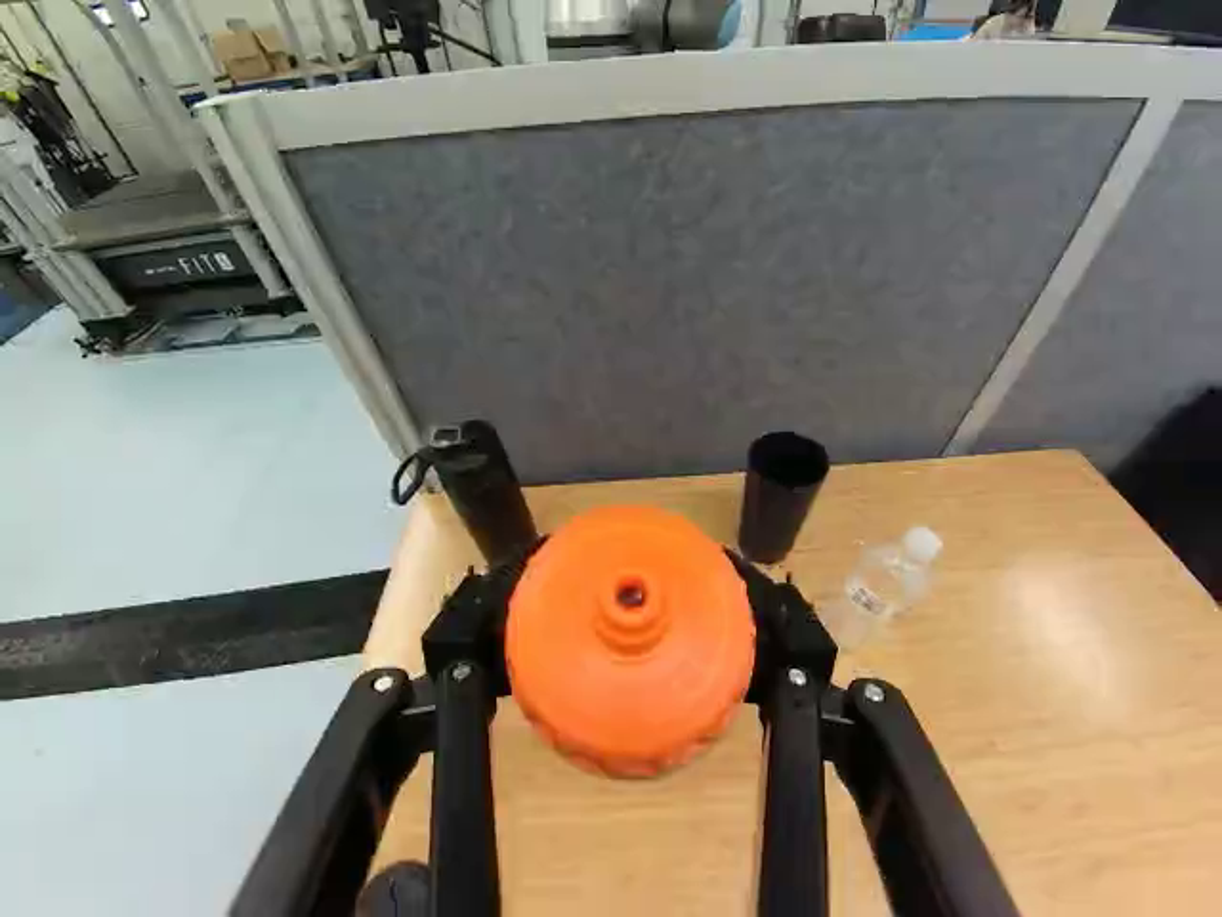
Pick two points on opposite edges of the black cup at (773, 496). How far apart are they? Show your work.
Actual size ≈ 7.4 cm
Edges: (746, 483), (806, 512)
Size in pixels = √((806 − 746)² + (512 − 483)²) = 67 px
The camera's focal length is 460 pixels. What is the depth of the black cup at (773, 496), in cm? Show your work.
Depth = focal length × actual size / size in pixels = 460 × 7.4 / 67 = 50.8 cm
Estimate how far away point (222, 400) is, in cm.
215.6
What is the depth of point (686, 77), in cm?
39.1
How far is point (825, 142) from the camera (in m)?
0.432
